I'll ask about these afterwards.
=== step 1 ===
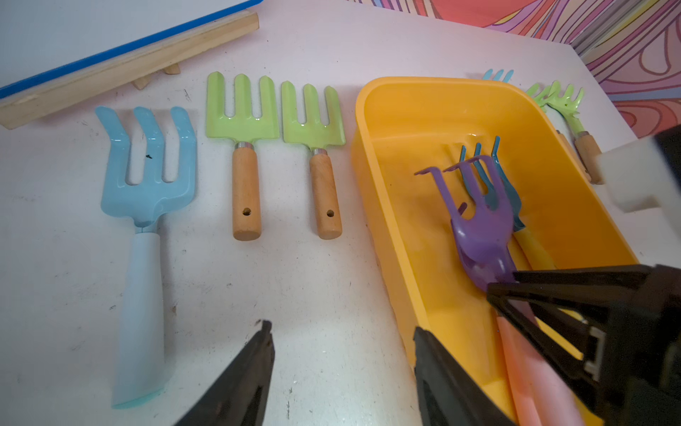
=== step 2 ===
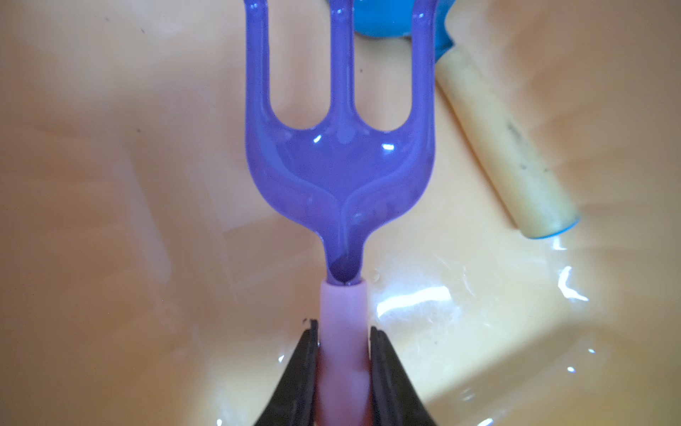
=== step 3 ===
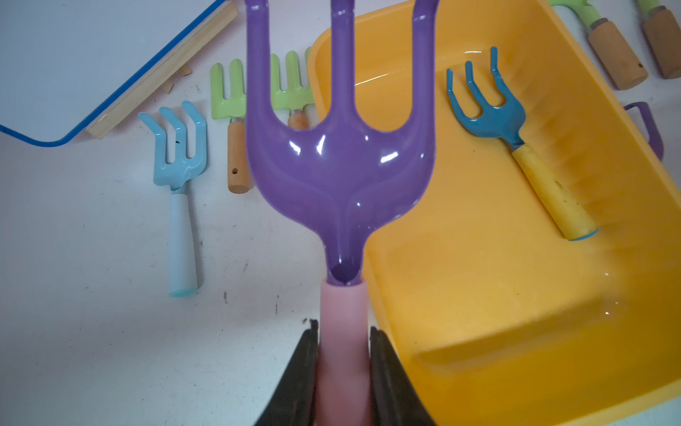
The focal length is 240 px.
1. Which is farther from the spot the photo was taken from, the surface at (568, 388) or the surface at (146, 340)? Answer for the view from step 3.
surface at (146, 340)
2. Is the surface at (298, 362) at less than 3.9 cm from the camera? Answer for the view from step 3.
no
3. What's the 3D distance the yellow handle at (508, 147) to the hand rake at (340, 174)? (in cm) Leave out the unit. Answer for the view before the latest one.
8.8
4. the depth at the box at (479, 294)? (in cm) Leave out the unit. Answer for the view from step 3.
23.4
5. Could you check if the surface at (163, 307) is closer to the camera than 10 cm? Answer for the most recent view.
no
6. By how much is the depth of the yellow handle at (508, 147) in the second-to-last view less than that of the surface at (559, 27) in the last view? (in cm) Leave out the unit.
11.7
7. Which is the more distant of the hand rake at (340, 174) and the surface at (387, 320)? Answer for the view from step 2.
surface at (387, 320)
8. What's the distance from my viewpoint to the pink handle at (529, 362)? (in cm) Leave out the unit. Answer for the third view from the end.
19.6
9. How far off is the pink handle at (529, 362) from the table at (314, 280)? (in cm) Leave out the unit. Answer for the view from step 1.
19.0
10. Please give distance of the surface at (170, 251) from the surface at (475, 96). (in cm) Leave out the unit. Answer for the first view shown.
34.1
